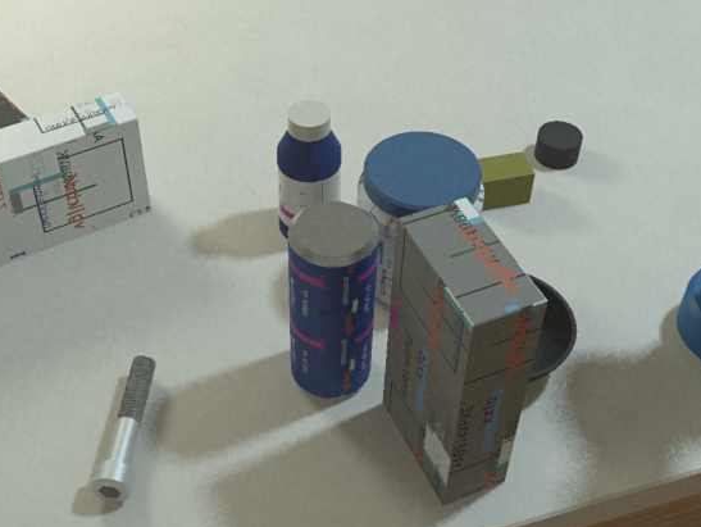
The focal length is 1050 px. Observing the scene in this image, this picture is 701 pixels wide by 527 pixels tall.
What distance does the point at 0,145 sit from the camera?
714 millimetres

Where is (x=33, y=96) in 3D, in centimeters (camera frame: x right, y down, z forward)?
(-27.5, -14.5, 89.9)

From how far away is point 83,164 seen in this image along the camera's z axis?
741mm

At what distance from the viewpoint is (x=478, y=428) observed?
591 mm

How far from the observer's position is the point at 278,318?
735 mm

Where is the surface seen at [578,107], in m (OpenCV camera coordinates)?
(0.195, -0.134, 0.905)

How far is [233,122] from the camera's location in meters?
0.881

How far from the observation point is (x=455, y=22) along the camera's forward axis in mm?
989

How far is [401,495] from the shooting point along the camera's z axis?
0.643 meters

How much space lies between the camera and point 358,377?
26.74 inches

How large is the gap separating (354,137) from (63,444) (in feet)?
1.163
